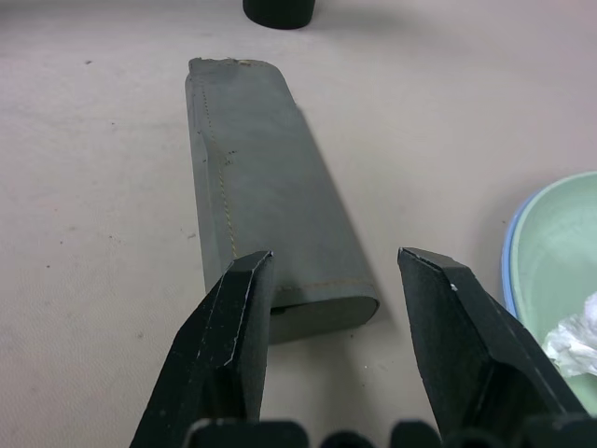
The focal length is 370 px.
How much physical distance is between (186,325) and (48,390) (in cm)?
8.1

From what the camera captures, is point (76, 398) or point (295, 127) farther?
point (295, 127)

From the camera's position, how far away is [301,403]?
0.120 m

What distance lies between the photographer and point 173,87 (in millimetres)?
234

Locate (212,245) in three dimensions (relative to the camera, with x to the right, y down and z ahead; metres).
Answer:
(-0.029, 0.008, 0.133)

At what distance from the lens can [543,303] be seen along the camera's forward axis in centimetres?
15.5

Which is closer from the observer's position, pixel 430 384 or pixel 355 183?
pixel 430 384

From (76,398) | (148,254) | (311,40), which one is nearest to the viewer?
(76,398)

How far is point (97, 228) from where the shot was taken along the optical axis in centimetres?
15.9

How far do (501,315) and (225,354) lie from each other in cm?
5.1

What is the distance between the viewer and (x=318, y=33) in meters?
0.299

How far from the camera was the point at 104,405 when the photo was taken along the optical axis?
0.115m

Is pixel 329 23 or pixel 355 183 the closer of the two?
pixel 355 183

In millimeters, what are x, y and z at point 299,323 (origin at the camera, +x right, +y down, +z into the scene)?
(2, 33, 124)

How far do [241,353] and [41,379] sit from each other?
9.3 cm

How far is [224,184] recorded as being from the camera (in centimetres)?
14.6

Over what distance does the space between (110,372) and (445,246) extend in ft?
0.489

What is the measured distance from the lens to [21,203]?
162mm

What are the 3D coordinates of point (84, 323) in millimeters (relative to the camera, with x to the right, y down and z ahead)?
(-75, 36, 131)

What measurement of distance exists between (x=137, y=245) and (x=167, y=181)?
0.137 feet

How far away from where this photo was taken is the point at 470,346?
0.065m

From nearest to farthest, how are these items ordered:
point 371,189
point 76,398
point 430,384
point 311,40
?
point 430,384
point 76,398
point 371,189
point 311,40

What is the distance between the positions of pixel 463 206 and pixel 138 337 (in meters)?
0.166
